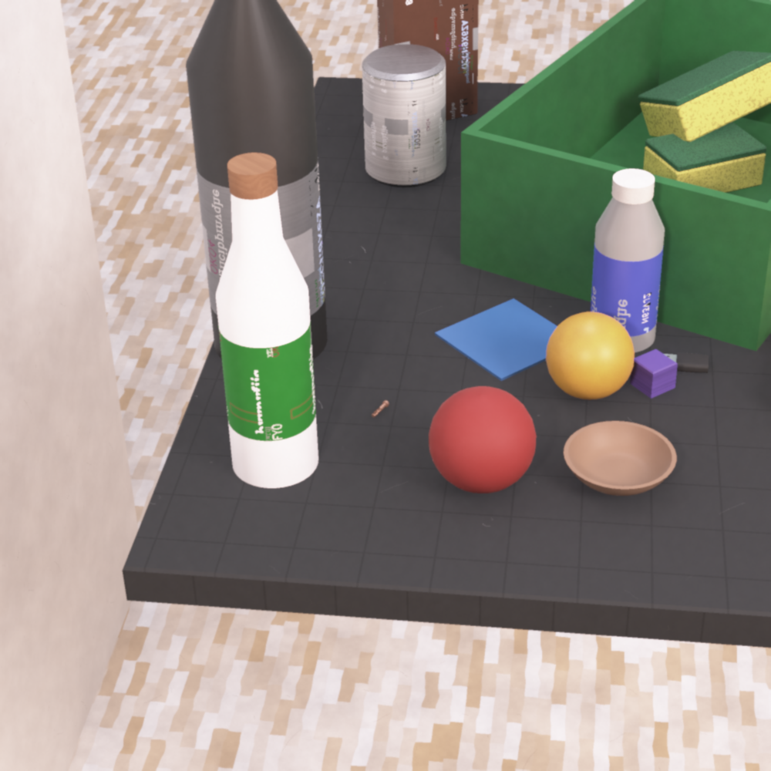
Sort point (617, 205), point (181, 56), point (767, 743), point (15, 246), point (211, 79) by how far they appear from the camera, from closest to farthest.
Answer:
1. point (211, 79)
2. point (617, 205)
3. point (15, 246)
4. point (767, 743)
5. point (181, 56)

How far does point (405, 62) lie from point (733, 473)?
20.19 inches

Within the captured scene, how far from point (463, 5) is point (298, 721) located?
0.857 m

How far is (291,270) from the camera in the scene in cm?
100.8

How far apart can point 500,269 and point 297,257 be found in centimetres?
21.9

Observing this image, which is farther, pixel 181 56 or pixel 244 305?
pixel 181 56

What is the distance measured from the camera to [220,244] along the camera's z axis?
1.144 meters

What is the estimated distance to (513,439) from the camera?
3.381ft

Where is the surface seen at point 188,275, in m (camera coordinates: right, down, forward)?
(-0.336, -0.187, 2.701)

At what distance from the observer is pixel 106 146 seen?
311.5 centimetres

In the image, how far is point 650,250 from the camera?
1158 mm

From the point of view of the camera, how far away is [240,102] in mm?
1069

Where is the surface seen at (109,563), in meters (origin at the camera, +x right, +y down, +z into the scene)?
(-0.336, 0.218, 1.930)

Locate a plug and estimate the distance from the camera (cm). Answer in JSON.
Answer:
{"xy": [690, 361], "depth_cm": 118.1}

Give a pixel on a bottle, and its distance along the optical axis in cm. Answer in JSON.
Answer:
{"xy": [265, 336], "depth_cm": 101.1}

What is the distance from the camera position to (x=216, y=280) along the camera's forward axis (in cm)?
116.8

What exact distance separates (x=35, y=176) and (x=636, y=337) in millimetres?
695

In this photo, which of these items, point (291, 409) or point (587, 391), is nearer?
point (291, 409)

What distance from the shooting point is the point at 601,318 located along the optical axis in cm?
113.1
